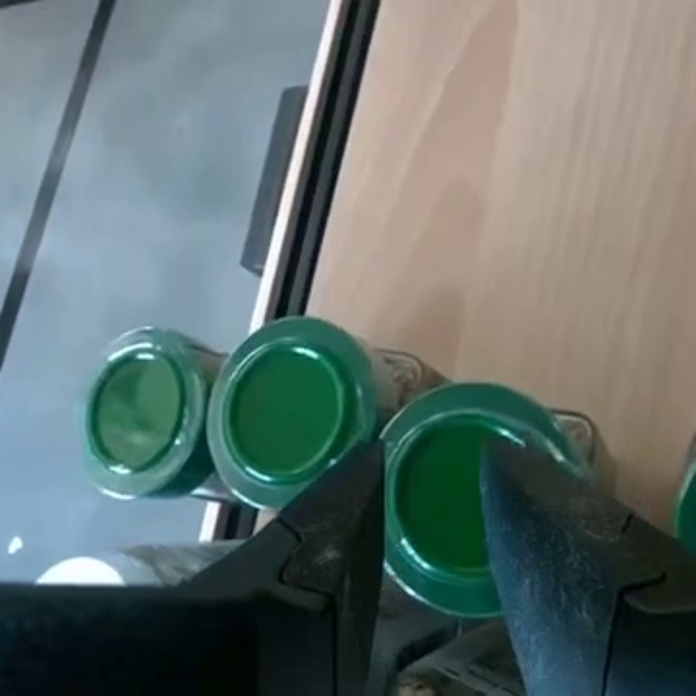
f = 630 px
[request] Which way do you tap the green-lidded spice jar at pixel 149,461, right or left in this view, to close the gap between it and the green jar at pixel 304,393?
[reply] right
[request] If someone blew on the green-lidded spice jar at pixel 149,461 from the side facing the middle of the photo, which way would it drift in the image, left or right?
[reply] left
